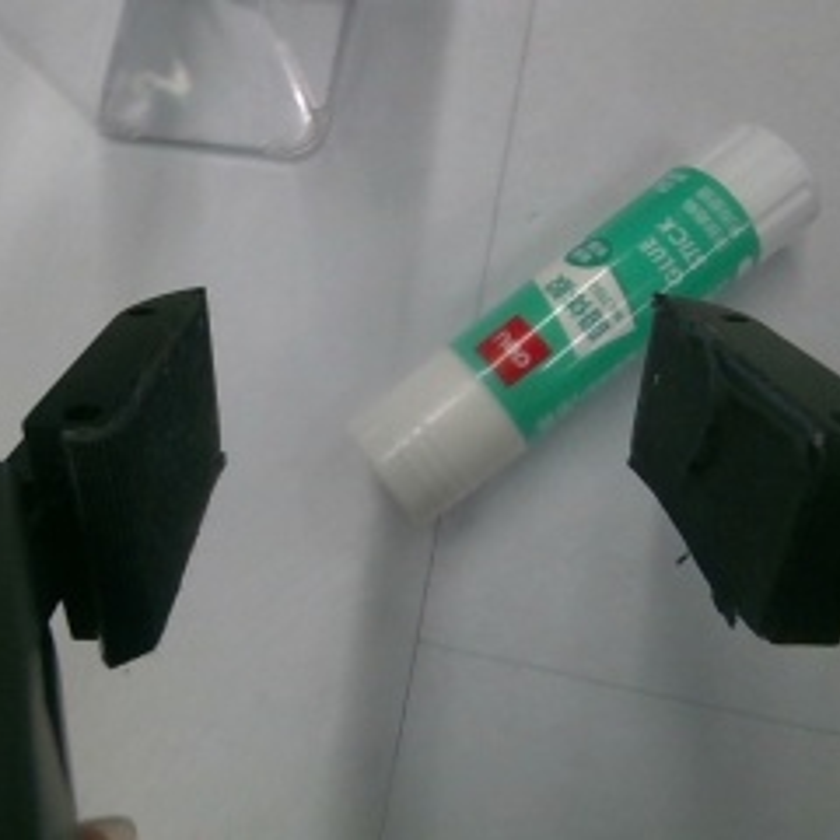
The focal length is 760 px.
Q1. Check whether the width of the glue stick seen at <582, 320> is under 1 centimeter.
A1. no

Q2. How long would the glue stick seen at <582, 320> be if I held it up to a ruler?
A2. Estimated 9.5 centimeters.

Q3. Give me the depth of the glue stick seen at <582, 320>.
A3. Its depth is about 13.8 centimeters.

